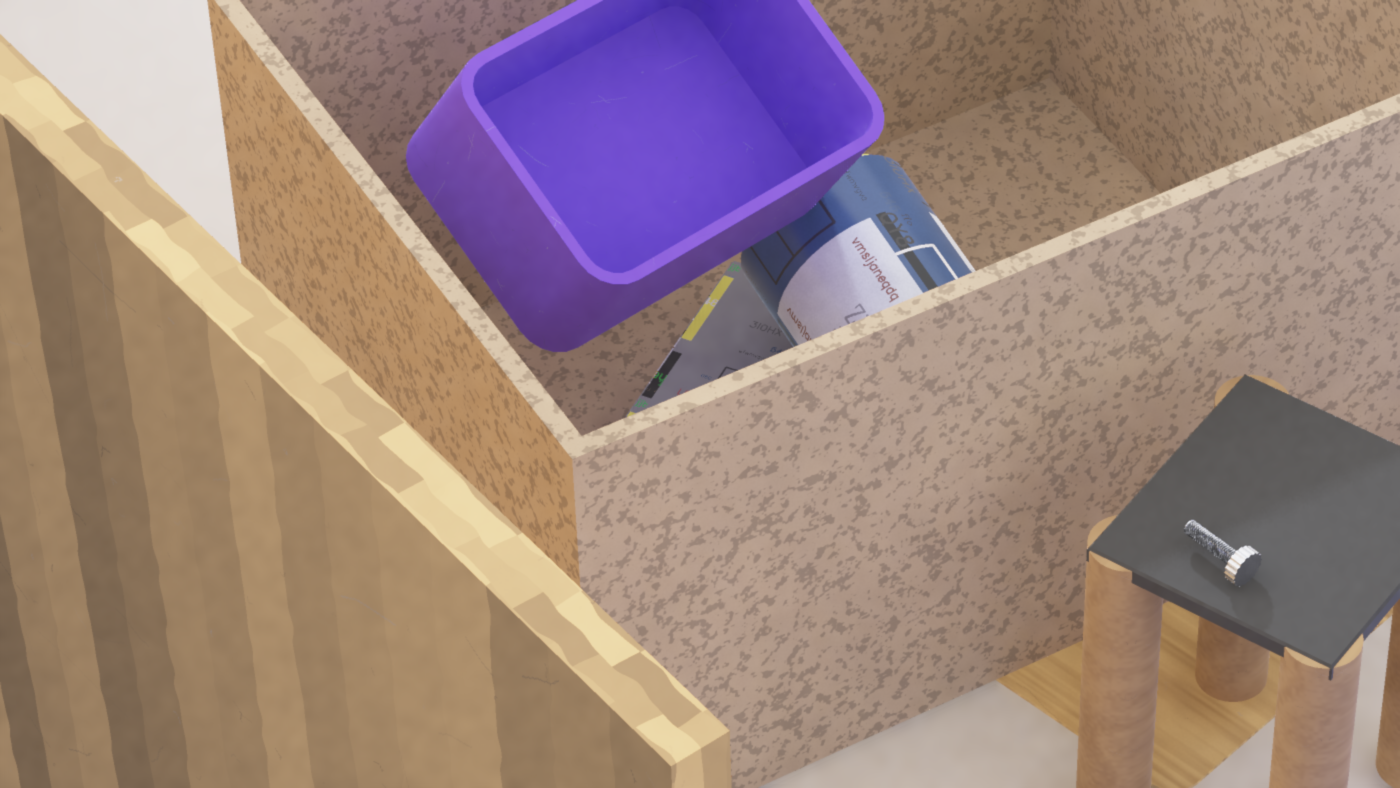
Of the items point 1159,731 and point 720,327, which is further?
point 720,327

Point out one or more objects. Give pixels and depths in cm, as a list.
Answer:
- bin (637,150): 187.6 cm

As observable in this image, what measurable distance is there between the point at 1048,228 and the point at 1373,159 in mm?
287

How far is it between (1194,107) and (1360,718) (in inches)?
11.67

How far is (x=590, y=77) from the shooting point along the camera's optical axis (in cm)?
188.1

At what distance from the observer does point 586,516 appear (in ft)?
5.516

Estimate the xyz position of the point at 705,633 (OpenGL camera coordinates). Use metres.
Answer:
(0.002, -0.089, -1.759)

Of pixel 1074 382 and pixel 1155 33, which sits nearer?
pixel 1074 382

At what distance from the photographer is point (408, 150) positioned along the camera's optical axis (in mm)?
1836

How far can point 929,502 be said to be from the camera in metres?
1.779

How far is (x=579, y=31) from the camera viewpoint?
1.846m

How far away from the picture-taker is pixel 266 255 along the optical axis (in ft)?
6.267

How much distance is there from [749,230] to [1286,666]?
0.974ft

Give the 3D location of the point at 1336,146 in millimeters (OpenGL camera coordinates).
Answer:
(238, 93, -1770)

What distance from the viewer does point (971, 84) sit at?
2.100m

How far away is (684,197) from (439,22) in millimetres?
127

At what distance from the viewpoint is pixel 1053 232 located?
205.2cm
